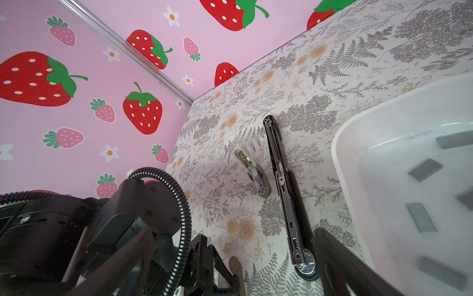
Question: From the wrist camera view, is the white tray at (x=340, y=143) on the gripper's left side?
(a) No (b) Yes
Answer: a

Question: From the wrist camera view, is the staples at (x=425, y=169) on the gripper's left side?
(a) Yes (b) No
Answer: b

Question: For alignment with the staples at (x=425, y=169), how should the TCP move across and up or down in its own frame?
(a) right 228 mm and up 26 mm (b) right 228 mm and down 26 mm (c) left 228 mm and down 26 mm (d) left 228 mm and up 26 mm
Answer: b

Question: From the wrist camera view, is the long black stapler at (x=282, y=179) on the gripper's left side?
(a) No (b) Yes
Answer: a

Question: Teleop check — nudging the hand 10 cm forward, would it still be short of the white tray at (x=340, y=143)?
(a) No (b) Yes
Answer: b

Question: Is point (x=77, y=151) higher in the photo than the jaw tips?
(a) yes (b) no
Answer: a

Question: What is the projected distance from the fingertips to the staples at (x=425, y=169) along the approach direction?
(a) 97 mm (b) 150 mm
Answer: a

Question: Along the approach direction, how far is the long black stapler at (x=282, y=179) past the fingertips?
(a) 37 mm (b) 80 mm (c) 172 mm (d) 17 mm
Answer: c

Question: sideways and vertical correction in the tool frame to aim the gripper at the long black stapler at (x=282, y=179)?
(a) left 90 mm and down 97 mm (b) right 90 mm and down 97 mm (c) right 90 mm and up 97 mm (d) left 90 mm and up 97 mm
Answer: b

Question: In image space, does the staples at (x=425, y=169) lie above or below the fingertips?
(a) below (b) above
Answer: b

